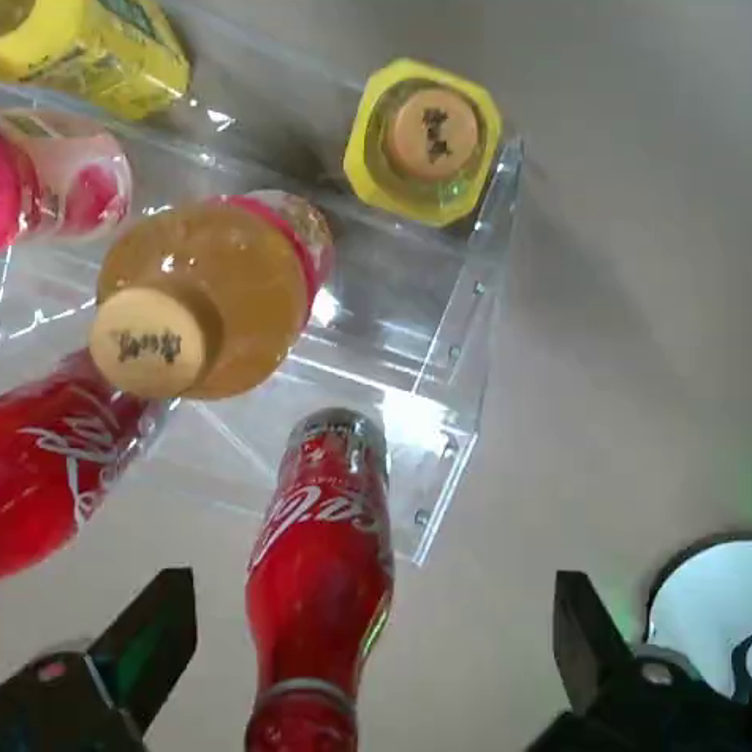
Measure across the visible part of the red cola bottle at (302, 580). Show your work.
Physical size ≈ 4.8 cm
Opposite edges: (247, 580), (393, 580)
Size in the image = 393 − 247 = 146 px
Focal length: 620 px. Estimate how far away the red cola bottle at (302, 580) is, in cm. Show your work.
Distance from the camera = focal length × physical size / size in the image = 620 × 4.8 / 146 = 20.4 cm
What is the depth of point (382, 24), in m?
0.39
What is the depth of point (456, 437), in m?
0.30
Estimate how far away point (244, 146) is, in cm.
41.0
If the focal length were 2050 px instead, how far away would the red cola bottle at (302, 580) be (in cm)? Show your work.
Distance from the camera = focal length × physical size / size in the image = 2050 × 4.8 / 146 = 67.4 cm
